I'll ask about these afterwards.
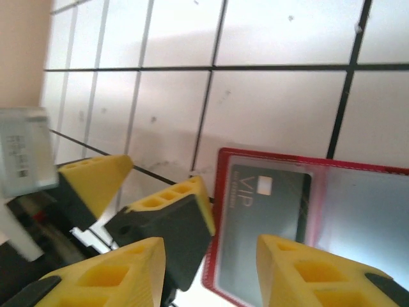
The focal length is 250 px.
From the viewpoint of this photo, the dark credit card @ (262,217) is 6.3 inches away.
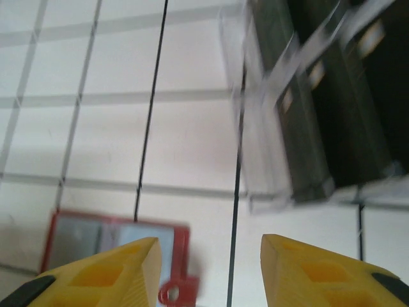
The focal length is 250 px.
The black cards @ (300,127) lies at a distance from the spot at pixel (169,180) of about 5.1 inches.
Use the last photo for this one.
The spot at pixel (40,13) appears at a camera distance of 14.1 inches.
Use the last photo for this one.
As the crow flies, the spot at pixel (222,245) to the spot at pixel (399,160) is 5.8 inches.
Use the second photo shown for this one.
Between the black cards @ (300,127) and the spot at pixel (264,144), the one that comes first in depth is the black cards @ (300,127).
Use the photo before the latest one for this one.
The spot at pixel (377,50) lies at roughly 5.0 inches from the camera.
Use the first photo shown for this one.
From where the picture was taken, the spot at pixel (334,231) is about 5.2 inches away.
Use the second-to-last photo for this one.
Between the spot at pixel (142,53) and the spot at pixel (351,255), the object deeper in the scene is the spot at pixel (142,53).
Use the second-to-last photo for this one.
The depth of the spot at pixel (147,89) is 10.0 inches.
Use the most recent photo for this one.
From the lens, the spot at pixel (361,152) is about 5.7 inches away.
